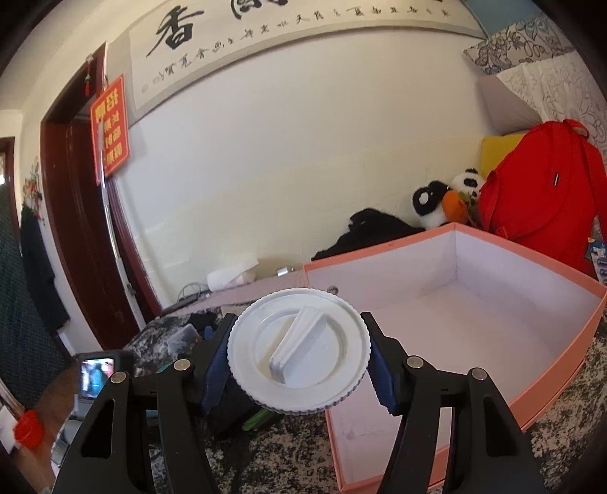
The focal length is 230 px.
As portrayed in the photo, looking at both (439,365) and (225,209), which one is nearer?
(439,365)

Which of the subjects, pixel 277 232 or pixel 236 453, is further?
pixel 277 232

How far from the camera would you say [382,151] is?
2.291 ft

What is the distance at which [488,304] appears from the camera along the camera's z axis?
1.002 ft

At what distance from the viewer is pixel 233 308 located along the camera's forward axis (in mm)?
511

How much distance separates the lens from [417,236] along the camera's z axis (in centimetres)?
38.7

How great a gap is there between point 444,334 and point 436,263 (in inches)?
6.15

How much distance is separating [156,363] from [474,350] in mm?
624

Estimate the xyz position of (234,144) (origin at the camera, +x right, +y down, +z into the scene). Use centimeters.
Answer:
(-22.8, -40.8, 74.0)

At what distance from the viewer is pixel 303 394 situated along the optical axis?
0.258ft

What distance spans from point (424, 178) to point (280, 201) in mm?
523

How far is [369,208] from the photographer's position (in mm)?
766

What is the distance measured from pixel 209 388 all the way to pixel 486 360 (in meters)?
0.323

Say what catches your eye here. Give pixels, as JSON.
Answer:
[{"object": "red sign", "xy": [111, 129]}, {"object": "calligraphy scroll", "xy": [303, 34]}]

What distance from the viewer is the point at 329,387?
80 millimetres

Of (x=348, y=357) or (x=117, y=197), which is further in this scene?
(x=117, y=197)

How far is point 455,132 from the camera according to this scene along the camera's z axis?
636 millimetres

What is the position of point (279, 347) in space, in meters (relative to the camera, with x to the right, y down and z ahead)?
(-0.008, 0.036, 0.090)
